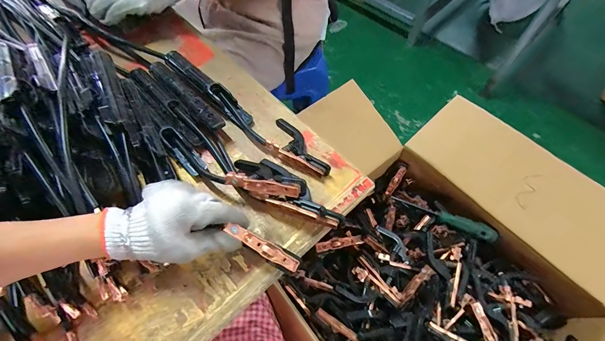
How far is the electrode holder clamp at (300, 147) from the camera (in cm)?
42.6
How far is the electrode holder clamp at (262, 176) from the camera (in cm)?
36.7
